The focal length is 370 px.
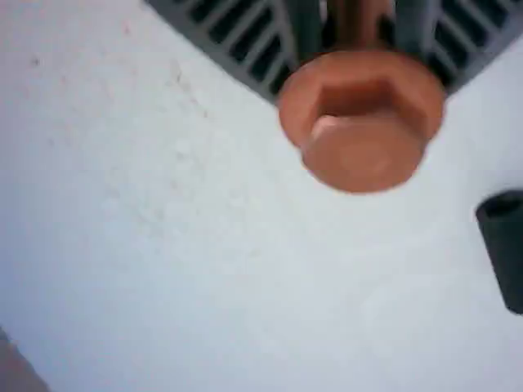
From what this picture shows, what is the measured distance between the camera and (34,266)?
18.3cm
